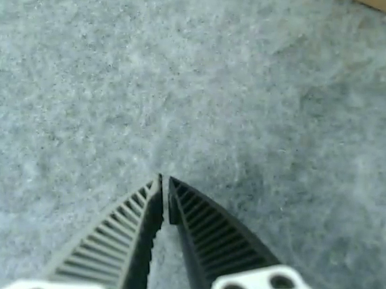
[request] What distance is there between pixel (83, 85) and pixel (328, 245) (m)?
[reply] It comes to 0.149 m.
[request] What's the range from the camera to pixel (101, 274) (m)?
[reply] Roughly 0.080 m.
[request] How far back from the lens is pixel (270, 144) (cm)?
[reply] Close to 15.3 cm.
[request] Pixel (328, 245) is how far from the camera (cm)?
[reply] It's roughly 14.1 cm from the lens.
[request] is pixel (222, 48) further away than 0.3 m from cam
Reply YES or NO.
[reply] NO
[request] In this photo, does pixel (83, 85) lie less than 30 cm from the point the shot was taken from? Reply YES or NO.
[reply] YES
